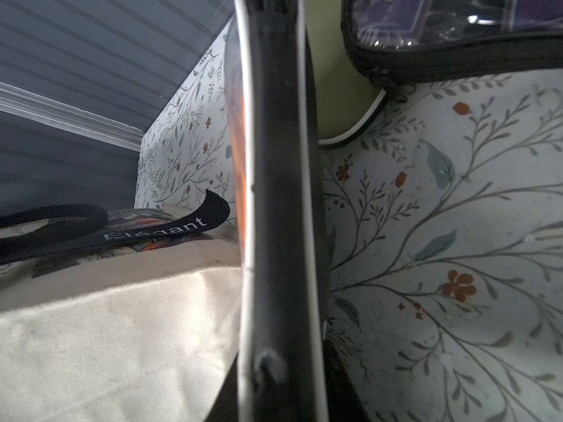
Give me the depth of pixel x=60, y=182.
26 in, roughly.

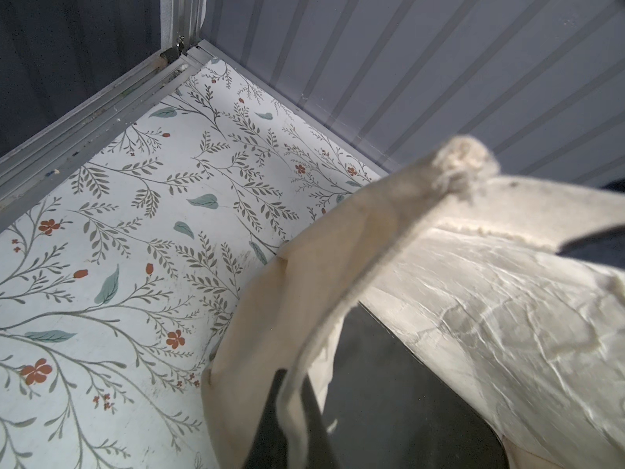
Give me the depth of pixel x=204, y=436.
8 in, roughly.

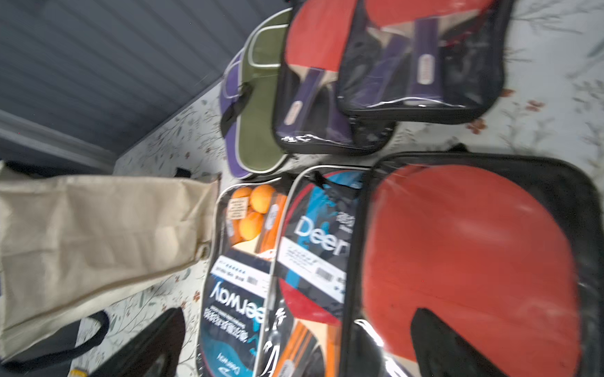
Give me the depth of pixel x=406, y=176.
9 in, roughly.

